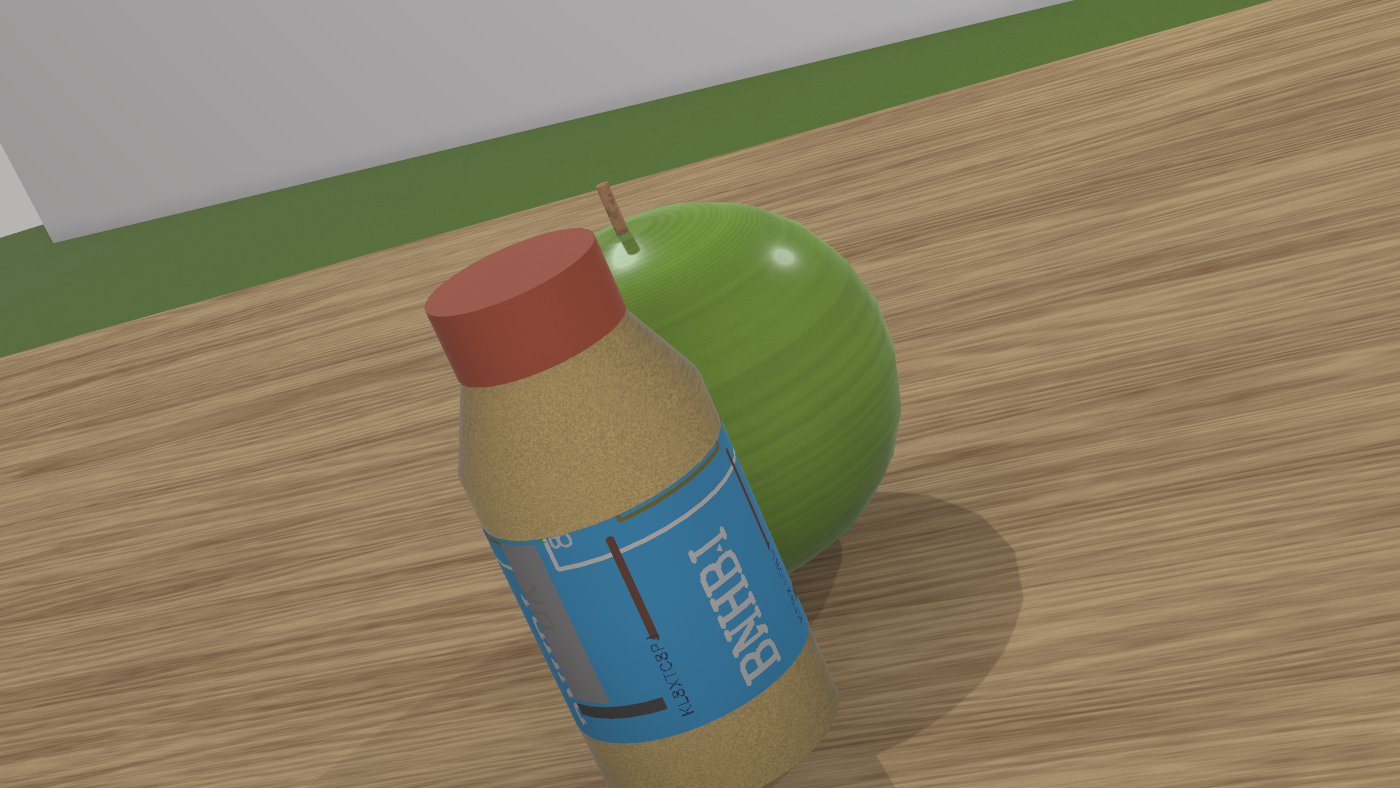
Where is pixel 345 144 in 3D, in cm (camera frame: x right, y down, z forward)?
(-83.3, -58.6, 551.4)

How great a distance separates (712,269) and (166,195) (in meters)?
5.662

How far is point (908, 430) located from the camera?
1.637 ft

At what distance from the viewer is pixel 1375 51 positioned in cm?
60.0

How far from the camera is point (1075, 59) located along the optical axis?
69.8 cm

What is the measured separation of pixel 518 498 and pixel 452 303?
3.3 cm

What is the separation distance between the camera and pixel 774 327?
0.423 meters

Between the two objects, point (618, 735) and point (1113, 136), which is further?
point (1113, 136)

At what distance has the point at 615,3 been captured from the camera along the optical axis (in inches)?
194.01

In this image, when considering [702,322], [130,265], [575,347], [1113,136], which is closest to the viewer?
[575,347]

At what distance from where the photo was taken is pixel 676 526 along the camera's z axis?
0.375 m

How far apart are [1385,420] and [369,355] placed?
364 mm

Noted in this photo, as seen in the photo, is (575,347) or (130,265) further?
(130,265)

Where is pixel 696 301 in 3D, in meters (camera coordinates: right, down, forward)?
(-0.001, -0.017, 0.422)

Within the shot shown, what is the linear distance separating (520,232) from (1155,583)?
401 mm

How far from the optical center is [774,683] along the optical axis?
1.274 feet

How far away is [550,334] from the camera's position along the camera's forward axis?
1.206ft
